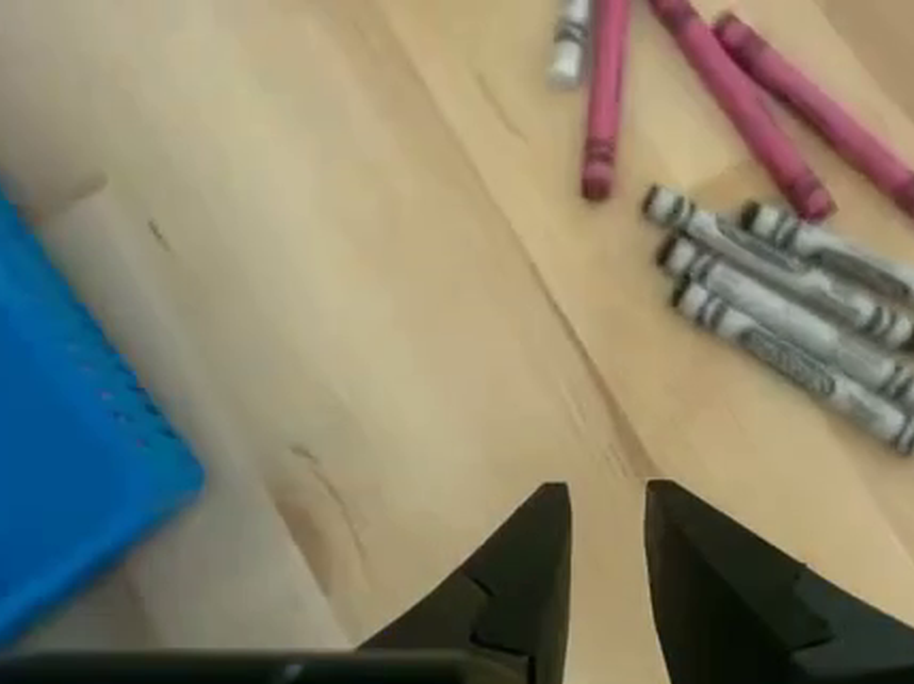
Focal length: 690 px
Operator: Suppose this photo were printed on window glass so it reads correctly from indoors. Seen from outdoors, is the pink crayon @ (604,94) to the left or right of the grey crayon @ (902,284)?
Robot: right
Operator: Sweeping a sheet leftward across the whole view, which ends up covered first: the red crayon @ (782,82) or the pink crayon @ (604,94)?
Robot: the red crayon
Operator: If a loop walks image rows from top to bottom, which of the red crayon @ (782,82) or the grey crayon @ (902,284) does it hit first?
Robot: the red crayon
